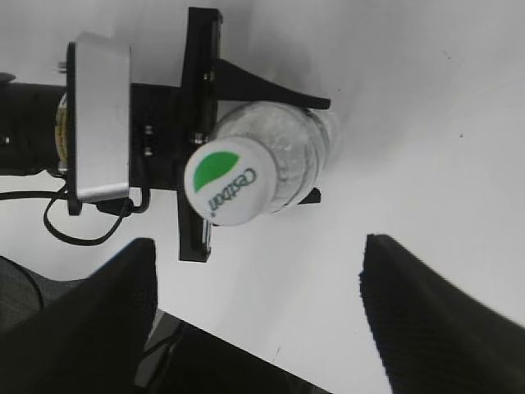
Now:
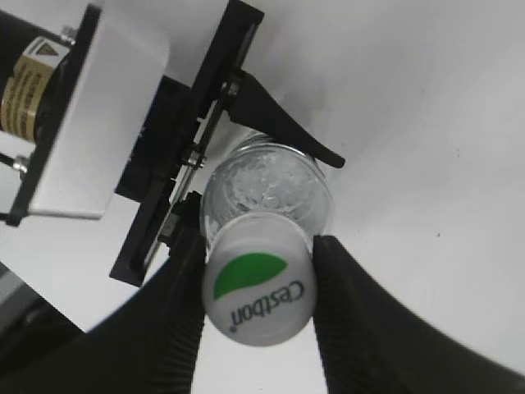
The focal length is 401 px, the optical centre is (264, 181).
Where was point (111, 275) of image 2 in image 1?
[180, 258]
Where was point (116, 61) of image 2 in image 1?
[95, 71]
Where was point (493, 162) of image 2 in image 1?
[485, 53]
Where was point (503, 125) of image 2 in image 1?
[480, 16]
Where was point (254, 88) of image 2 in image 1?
[228, 67]
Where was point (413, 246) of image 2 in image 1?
[439, 159]
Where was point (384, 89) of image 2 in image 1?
[356, 30]
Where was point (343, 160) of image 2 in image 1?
[328, 100]
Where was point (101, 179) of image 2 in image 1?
[115, 159]
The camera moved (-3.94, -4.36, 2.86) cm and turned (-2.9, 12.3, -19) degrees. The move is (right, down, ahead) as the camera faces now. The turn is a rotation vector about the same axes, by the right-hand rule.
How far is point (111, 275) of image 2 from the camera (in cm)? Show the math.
In image 1: (180, 258)
Lens distortion: small
Corrected for the turn = (180, 258) rotated by (2.9, -12.3, 19) degrees = (68, 194)
Disparity in y = 194 - 275 = -81 px
Pixels from centre = 194 - 181 = 13 px
Depth = (focal length × move down - pixels from centre × move ahead) / disparity = (401 × (-4.36) - 13 × 2.86) / (-81) = (-1748.36 - 37.18) / (-81) = -1785.54 / (-81) = 22.0 cm
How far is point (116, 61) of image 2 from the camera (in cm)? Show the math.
In image 1: (95, 71)
Lens distortion: small
Corrected for the turn = (95, 71) rotated by (2.9, -12.3, 19) degrees = (36, -36)
Disparity in y = -36 - 61 = -97 px
Pixels from centre = -36 - 181 = -217 px
Depth = (focal length × move down - pixels from centre × move ahead) / disparity = (401 × (-4.36) - (-217) × 2.86) / (-97) = (-1748.36 - (-620.62)) / (-97) = -1127.74 / (-97) = 11.6 cm
